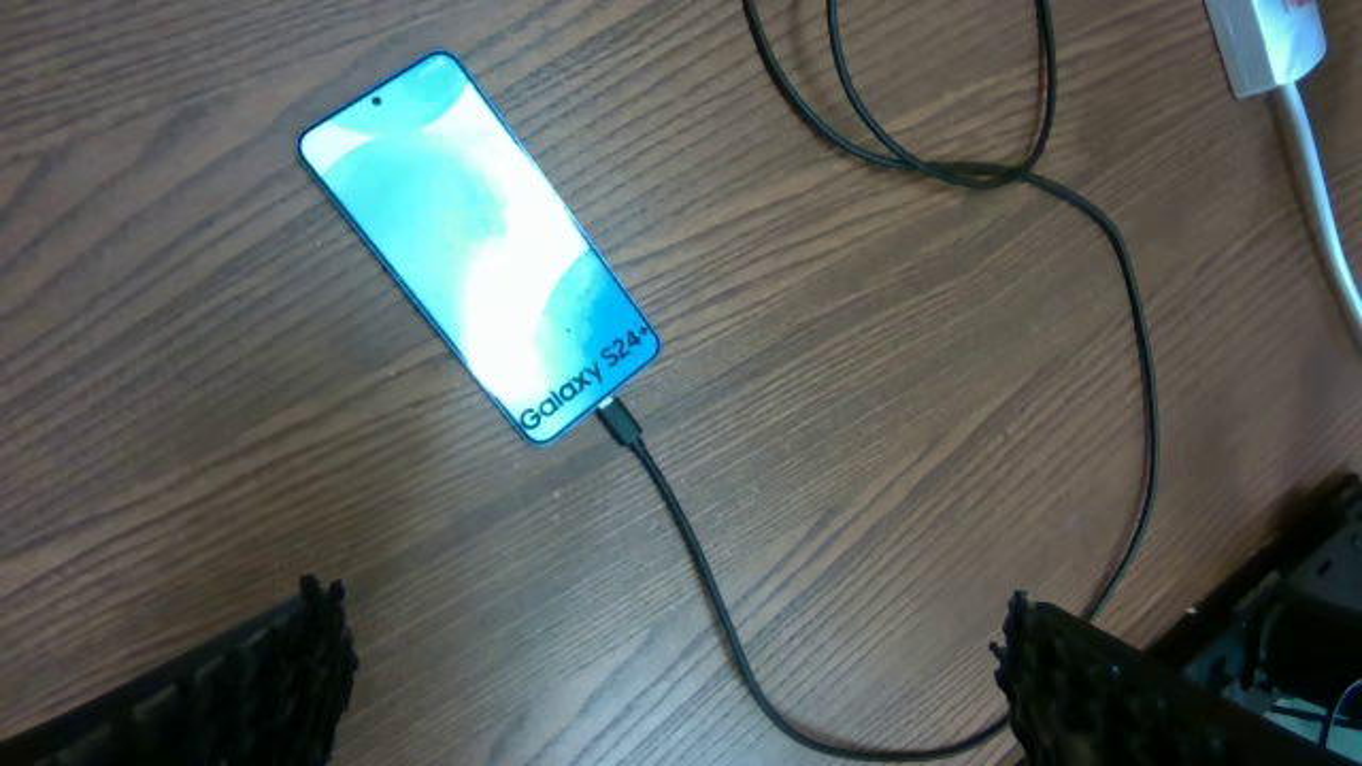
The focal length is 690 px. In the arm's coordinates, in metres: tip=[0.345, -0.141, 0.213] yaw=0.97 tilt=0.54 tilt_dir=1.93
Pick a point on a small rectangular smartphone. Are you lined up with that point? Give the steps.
Small rectangular smartphone: at (418, 160)
Going straight down, the gripper lands at: (515, 449)
Offset right in the picture ≈ -0.040 m
Offset up in the picture ≈ 0.119 m
Picture right, in the arm's axes = (cos(yaw), sin(yaw)) = (cos(0.97), sin(0.97)) = (0.565, 0.825)
Picture up, in the arm's axes = (-sin(yaw), cos(yaw)) = (-0.825, 0.565)
Move = offset right × picture right + offset up × picture up = -0.040 × (0.565, 0.825) + 0.119 × (-0.825, 0.565) = (-0.121, 0.034) m
New position = tip + move = (0.345, -0.141) + (-0.121, 0.034) = (0.224, -0.107) m
Distance to move = √((-0.121)² + 0.034²) = 0.126 m
Lined up (within 0.02 m)? 0.126 ≥ 0.02, so no
